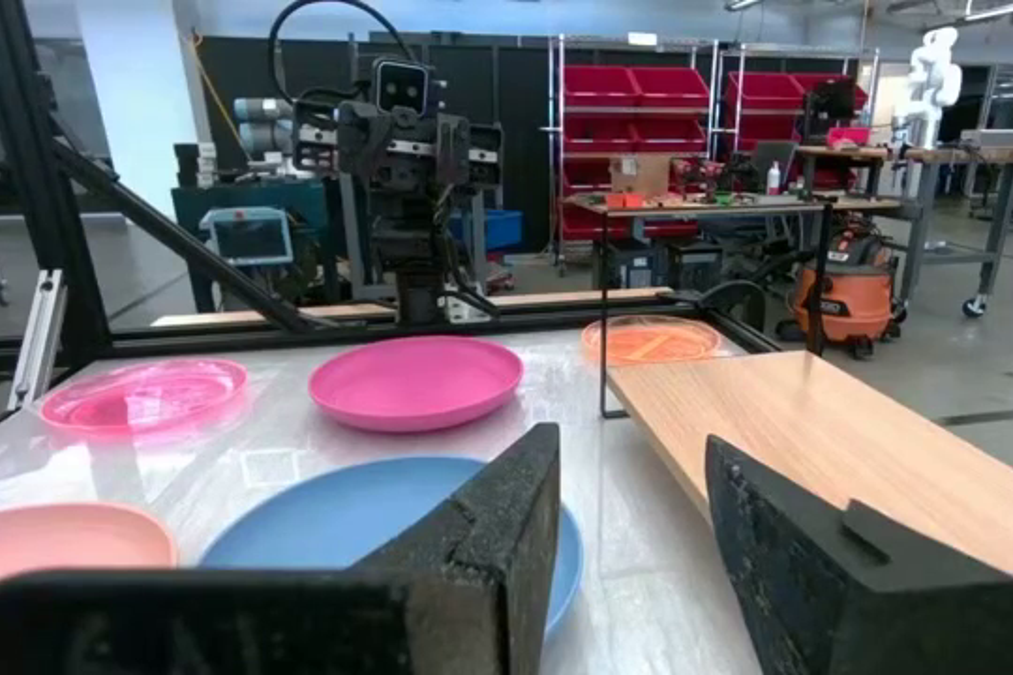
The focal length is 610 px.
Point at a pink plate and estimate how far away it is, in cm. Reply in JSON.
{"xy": [406, 385], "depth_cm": 57.9}
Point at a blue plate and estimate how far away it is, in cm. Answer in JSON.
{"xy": [327, 522], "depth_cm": 35.1}
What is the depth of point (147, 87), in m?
3.062
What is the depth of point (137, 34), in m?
2.999
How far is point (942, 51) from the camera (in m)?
2.854
